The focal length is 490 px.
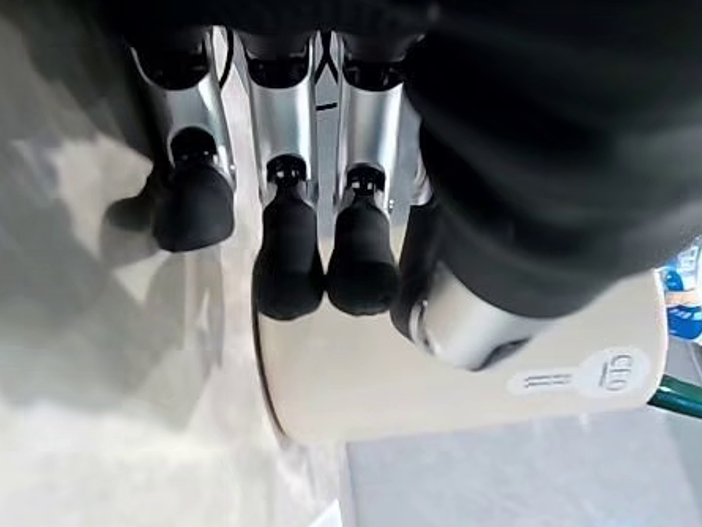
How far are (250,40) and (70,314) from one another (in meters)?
0.071

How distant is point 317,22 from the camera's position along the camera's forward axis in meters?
0.071

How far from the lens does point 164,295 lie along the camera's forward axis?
0.338 ft

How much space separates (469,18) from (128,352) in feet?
0.243

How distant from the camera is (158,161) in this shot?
10.9 cm

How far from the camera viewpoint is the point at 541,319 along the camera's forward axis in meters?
0.089

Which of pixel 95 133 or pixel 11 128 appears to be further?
pixel 95 133

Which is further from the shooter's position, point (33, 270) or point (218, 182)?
point (218, 182)

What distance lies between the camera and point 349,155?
12.8 centimetres

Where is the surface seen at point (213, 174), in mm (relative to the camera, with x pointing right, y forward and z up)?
(-31, 110, 20)

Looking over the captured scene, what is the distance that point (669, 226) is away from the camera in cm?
6.3

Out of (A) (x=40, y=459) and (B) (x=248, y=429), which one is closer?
(A) (x=40, y=459)

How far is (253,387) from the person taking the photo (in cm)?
17.1

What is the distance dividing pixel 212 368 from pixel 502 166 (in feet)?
0.308

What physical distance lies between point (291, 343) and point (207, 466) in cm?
6.7

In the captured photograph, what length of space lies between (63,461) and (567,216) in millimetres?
73

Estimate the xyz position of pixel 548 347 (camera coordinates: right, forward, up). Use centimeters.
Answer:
(6.6, 16.6, -2.8)

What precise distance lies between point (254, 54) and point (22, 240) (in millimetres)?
72

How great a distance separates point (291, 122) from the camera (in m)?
0.125

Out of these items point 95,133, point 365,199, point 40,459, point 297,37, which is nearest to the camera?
point 40,459

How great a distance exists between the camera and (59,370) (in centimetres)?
6.5

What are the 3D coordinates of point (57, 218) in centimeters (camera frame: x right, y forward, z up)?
(-4.2, 6.9, 0.6)

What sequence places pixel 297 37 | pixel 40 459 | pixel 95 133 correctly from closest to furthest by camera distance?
pixel 40 459
pixel 95 133
pixel 297 37
